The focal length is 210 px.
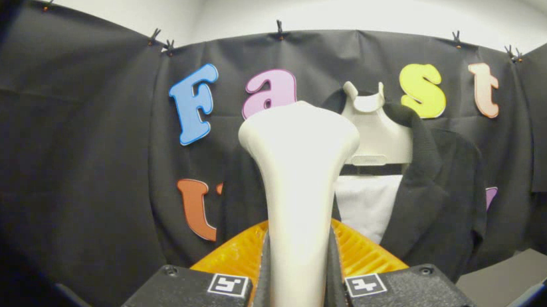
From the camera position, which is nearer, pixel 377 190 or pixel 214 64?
pixel 377 190

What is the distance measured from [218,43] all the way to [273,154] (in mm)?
921

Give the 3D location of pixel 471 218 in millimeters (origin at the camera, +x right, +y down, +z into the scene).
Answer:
(287, 127, 198)

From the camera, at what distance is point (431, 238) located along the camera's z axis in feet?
0.69

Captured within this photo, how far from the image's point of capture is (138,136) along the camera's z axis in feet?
2.46

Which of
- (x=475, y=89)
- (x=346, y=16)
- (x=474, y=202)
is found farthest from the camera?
(x=346, y=16)

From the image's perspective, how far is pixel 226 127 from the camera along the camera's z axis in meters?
0.78

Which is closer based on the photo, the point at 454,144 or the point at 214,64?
the point at 454,144

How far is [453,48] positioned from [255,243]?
1063 millimetres

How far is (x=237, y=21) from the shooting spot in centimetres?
109.5

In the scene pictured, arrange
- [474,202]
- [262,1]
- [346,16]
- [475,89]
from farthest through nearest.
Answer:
[262,1] > [346,16] > [475,89] > [474,202]

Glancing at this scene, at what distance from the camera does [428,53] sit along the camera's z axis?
596 mm

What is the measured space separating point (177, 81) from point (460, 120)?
1.19 meters

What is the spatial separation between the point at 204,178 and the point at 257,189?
56.0 centimetres

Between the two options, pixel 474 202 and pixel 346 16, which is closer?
pixel 474 202

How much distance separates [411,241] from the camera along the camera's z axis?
0.681 feet

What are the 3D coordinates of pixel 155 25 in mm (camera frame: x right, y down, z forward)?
(-823, -910, 976)

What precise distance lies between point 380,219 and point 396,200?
0.116ft

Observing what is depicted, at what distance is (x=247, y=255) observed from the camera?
0.328ft

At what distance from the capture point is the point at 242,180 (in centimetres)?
29.7

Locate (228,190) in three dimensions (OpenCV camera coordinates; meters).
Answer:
(-0.067, 0.063, 0.307)

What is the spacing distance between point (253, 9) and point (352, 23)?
686mm

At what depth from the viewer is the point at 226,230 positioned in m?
0.29
